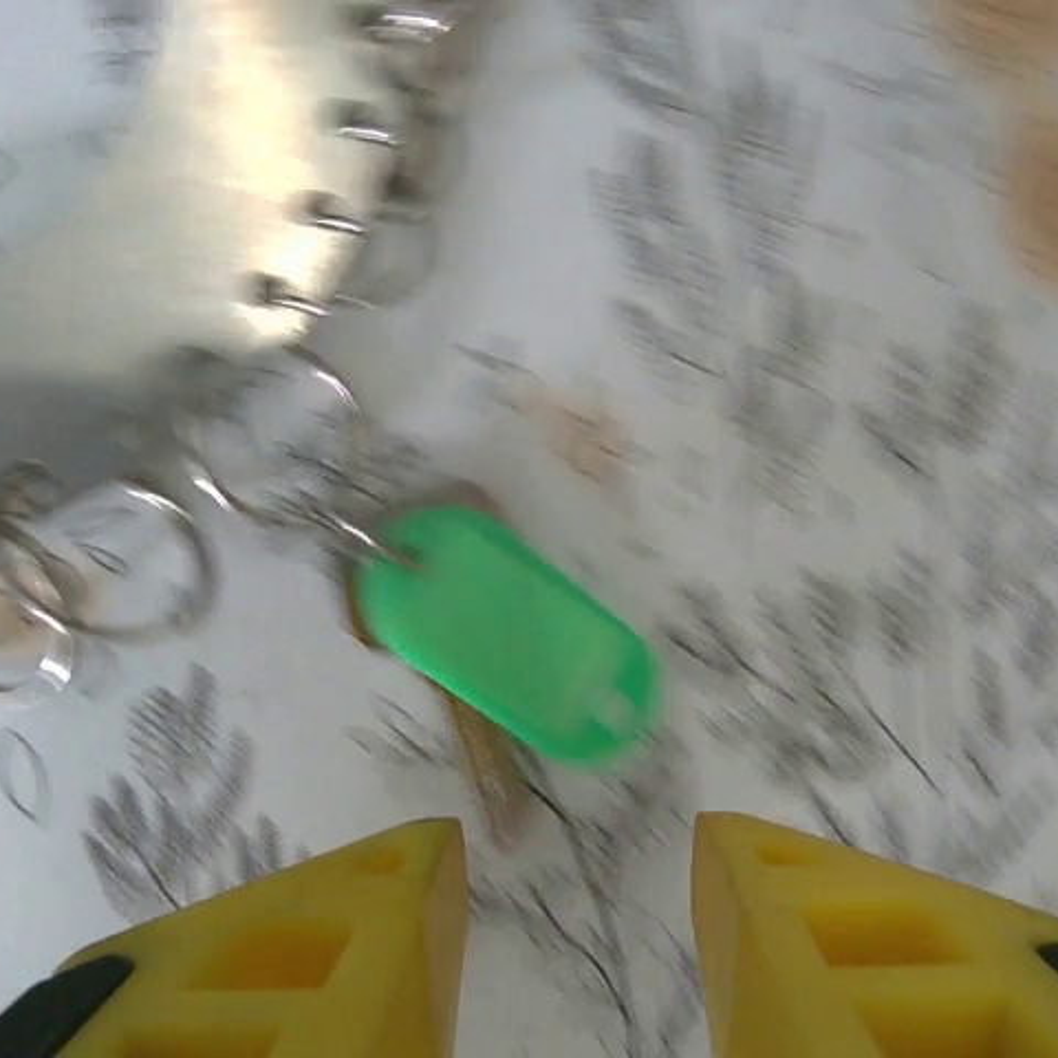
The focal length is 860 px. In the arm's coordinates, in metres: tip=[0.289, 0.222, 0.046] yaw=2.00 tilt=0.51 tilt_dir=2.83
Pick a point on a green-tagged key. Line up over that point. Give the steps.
Green-tagged key: pixel (472, 611)
Going straight down, the gripper lands at: (498, 763)
Offset right in the image ≈ -0.005 m
Offset up in the image ≈ 0.023 m
Image right, in the arm's axes = (cos(yaw), sin(yaw)) = (cos(2.00), sin(2.00)) = (-0.416, 0.909)
Image up, in the arm's axes = (-sin(yaw), cos(yaw)) = (-0.909, -0.416)
Move = offset right * image right + offset up * image up = -0.005 * (-0.416, 0.909) + 0.023 * (-0.909, -0.416) = (-0.019, -0.014) m
New position = tip + move = (0.289, 0.222) + (-0.019, -0.014) = (0.270, 0.208) m
Length of the move = sqrt((-0.019)^2 + (-0.014)^2) = 0.024 m
Lined up before the move (within 0.02 m)? 0.024 >= 0.02, so no
